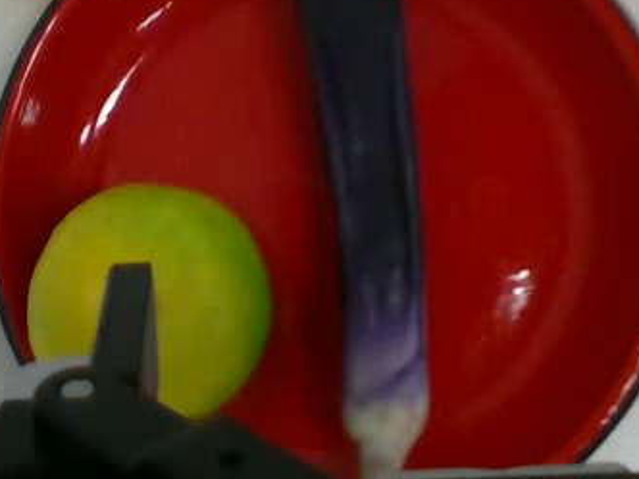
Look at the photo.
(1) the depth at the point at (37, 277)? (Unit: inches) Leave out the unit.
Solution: 14.8
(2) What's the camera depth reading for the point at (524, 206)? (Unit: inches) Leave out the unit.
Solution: 16.8
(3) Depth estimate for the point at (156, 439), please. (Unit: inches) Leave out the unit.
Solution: 4.9
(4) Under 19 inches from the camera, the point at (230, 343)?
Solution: yep
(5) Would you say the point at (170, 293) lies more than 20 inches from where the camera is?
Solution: nope
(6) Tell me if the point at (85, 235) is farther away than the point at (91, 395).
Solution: yep
